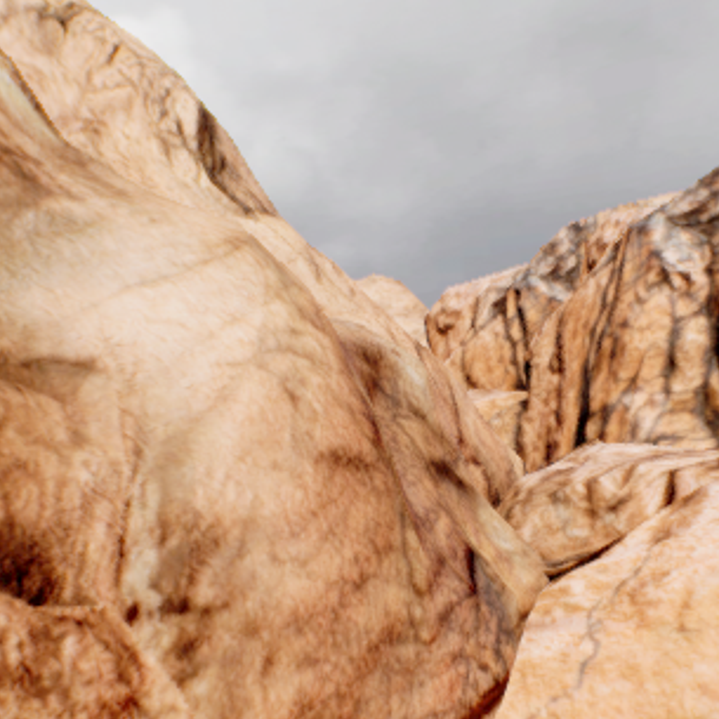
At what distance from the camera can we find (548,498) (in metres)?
13.3

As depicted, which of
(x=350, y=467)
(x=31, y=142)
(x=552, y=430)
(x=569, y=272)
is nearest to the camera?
(x=350, y=467)

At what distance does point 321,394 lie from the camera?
8054 millimetres

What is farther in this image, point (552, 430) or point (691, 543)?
point (552, 430)

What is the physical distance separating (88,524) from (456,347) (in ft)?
140

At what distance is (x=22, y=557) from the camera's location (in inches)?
237

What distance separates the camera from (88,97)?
52.3 ft

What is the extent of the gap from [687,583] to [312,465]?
17.2ft

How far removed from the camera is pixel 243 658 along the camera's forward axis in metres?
6.58

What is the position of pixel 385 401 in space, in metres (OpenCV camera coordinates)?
(0.44, 0.68, 11.16)

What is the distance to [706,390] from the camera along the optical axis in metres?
21.5

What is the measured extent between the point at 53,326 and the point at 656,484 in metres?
8.87

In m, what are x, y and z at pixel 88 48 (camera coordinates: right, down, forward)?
(-5.04, -5.86, 16.32)

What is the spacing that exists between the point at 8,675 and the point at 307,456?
10.2ft

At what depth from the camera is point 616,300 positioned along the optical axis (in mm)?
27183

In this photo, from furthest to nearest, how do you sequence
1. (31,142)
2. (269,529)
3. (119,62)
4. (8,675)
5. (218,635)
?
(119,62) → (31,142) → (269,529) → (218,635) → (8,675)

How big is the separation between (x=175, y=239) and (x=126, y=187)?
37.0 inches

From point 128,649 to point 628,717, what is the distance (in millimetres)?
5752

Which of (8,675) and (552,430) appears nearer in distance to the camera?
(8,675)

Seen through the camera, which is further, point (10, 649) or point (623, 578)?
point (623, 578)

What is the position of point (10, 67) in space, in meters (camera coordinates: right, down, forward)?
(-3.52, -2.96, 8.90)

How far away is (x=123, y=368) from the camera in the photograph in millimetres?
7391

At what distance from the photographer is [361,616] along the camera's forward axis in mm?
7517
